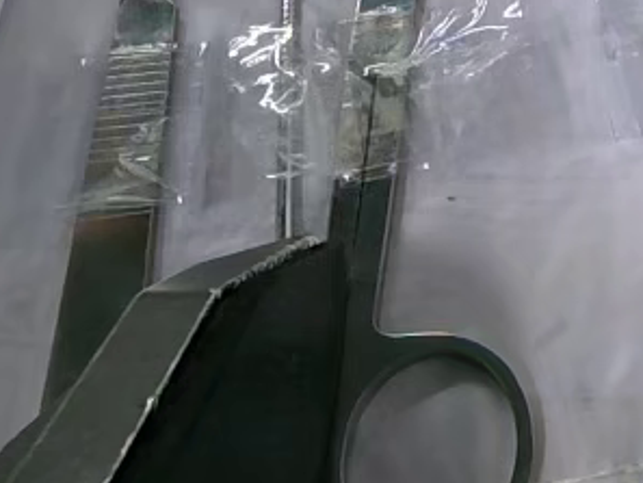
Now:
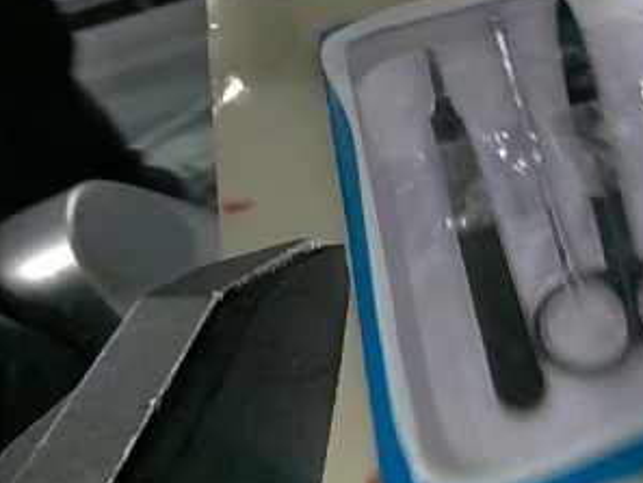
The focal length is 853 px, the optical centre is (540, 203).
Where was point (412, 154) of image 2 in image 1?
[73, 59]
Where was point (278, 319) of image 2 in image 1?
on the gripper
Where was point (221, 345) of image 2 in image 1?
on the gripper
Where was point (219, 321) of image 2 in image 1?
on the gripper
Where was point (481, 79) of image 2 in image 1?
out of view
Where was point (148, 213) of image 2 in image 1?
out of view
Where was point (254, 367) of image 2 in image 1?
on the gripper
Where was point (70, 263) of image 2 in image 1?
out of view
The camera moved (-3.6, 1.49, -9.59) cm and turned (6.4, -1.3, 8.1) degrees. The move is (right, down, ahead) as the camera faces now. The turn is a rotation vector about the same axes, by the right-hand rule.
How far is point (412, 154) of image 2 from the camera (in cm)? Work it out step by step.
Match in image 1: (73, 59)
Lens distortion: too large to triangulate
Depth ≈ 22.9 cm
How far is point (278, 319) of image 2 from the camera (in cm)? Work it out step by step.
Match in image 1: it moves with the camera, so can't triangulate
Depth ≈ 7.9 cm
